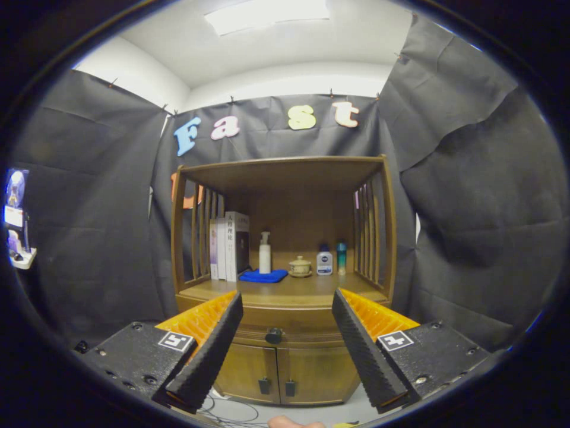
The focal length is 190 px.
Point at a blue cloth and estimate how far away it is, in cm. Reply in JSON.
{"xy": [252, 277], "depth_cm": 62.0}
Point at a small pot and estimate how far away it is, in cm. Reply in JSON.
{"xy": [299, 271], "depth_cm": 66.7}
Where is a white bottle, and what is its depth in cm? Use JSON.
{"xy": [265, 250], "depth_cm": 72.1}
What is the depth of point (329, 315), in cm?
37.6
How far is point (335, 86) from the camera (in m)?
1.41
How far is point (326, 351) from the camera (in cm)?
36.3
